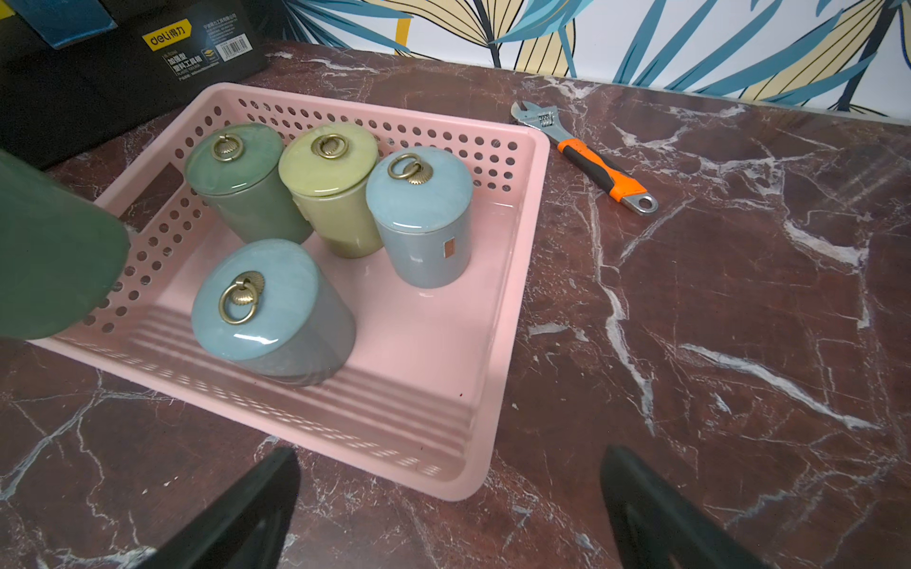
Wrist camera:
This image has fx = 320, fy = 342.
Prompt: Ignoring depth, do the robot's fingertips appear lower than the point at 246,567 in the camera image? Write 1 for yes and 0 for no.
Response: 0

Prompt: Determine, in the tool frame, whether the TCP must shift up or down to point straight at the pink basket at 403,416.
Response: down

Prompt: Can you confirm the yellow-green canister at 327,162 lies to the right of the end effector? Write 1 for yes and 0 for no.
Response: 0

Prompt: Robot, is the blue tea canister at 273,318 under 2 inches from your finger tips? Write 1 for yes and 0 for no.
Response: 0

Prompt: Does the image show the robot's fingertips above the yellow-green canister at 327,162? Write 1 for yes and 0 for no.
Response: 0

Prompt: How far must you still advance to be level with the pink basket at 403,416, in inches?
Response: 4.5 inches

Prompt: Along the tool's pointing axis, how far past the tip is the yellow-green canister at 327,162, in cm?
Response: 19.0 centimetres

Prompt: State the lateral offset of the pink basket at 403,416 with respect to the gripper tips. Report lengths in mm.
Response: 35 millimetres to the left

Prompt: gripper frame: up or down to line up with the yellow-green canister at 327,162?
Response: up

